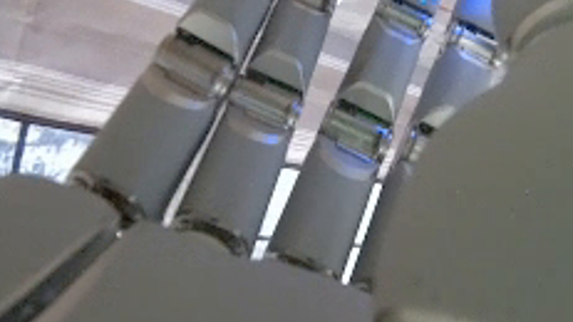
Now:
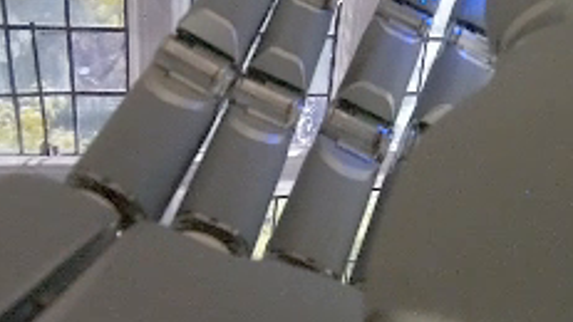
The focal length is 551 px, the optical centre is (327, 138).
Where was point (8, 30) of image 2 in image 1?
out of view
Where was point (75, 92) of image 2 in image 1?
out of view
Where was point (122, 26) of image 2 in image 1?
out of view
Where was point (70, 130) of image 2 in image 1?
out of view
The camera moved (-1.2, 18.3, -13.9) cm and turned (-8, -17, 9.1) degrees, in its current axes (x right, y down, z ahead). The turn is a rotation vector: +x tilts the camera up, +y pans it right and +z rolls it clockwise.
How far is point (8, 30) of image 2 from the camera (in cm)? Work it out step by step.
Match in image 1: out of view, so can't triangulate
Depth ≈ 52.8 cm
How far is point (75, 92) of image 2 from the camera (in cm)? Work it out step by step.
Match in image 1: out of view, so can't triangulate
Depth ≈ 57.1 cm
